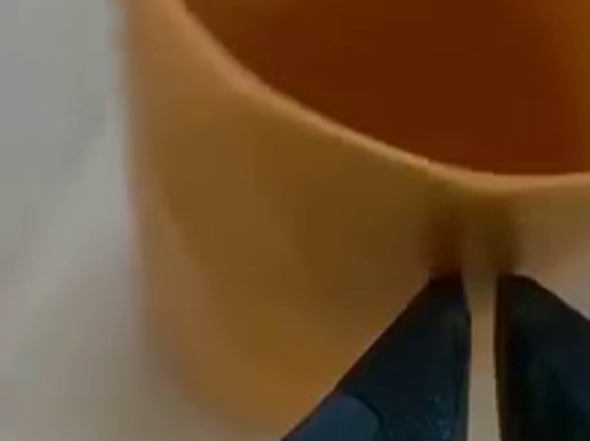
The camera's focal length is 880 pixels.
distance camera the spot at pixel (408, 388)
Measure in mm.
74mm.

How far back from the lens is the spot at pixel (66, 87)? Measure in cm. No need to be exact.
21cm.

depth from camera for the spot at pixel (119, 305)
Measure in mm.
183mm.

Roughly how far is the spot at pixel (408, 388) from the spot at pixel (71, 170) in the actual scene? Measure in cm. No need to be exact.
14cm.

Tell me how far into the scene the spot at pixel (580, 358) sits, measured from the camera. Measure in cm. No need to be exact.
8cm.

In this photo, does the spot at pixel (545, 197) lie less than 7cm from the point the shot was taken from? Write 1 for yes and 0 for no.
0

